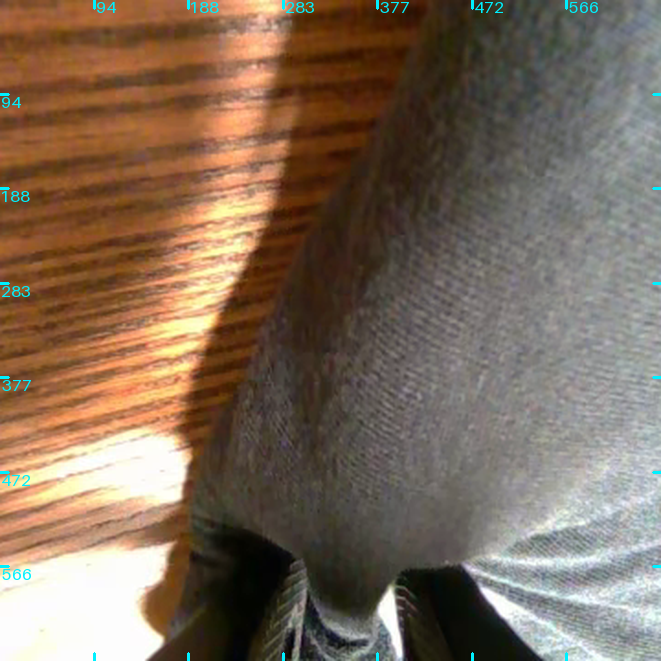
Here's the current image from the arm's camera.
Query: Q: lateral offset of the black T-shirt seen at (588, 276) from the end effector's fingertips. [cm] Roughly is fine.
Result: 3 centimeters to the right.
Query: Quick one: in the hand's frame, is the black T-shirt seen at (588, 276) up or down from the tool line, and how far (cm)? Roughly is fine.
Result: 4 centimeters up.
